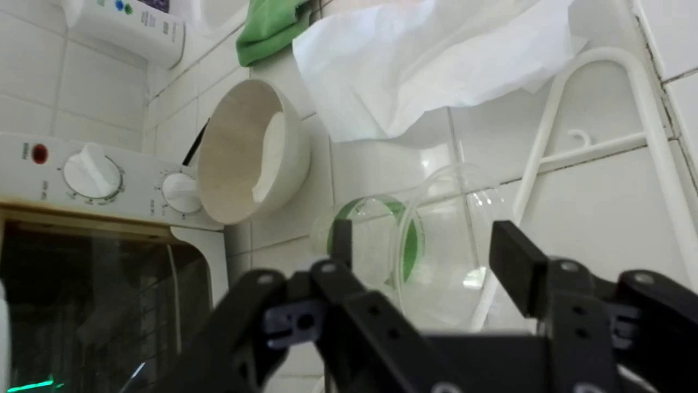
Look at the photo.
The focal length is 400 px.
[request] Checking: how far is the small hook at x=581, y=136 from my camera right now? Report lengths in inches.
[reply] 8.9 in from the camera.
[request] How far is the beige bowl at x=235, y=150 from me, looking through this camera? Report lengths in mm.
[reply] Its depth is about 378 mm.
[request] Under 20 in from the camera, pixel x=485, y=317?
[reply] yes
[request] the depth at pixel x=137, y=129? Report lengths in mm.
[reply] It's 604 mm away.
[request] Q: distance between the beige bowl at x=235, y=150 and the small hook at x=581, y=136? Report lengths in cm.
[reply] Looks like 28.4 cm.
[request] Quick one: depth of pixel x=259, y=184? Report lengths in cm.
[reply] Depth: 37.8 cm.
